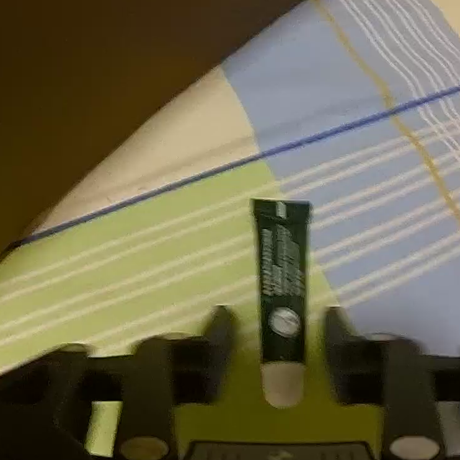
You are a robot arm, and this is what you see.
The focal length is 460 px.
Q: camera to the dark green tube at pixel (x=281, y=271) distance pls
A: 0.175 m
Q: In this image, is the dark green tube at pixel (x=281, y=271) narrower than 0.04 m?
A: yep
